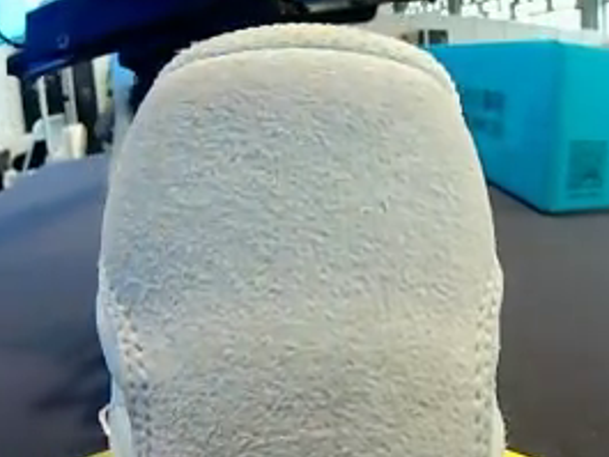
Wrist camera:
closer one (the point at column 424, row 184, the point at column 247, row 26) = point at column 424, row 184
closer one (the point at column 242, row 301, the point at column 453, row 79) = point at column 242, row 301
closer one (the point at column 122, row 180, the point at column 587, row 311) = point at column 122, row 180
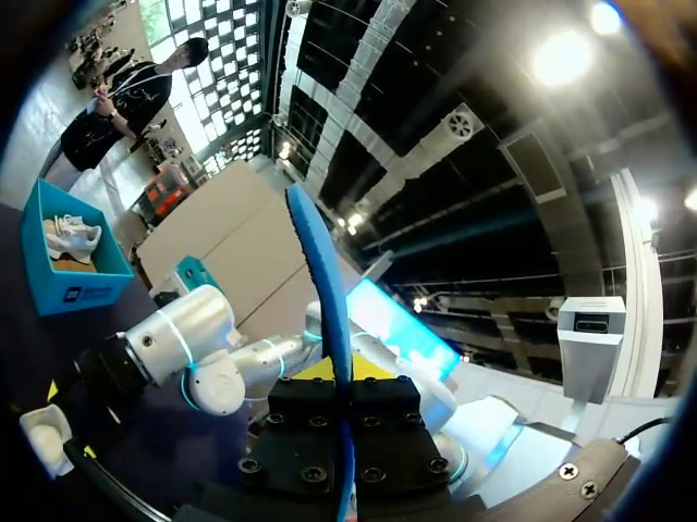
closer one (the point at column 254, row 185, the point at column 406, row 191) = point at column 254, row 185
closer one (the point at column 154, row 208, the point at column 520, row 287) = point at column 154, row 208
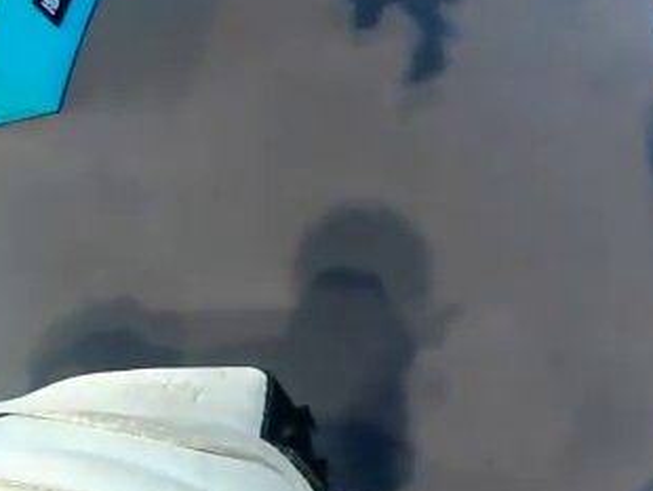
closer one (the point at column 609, row 350, the point at column 321, row 38) = point at column 609, row 350
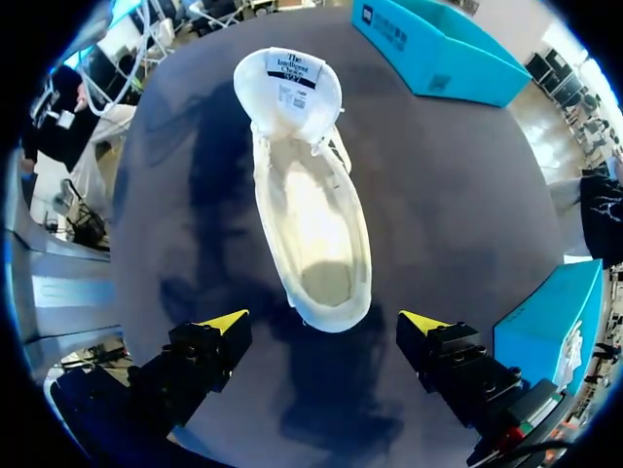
closer one (the point at column 185, row 145, the point at column 258, row 344) = point at column 258, row 344
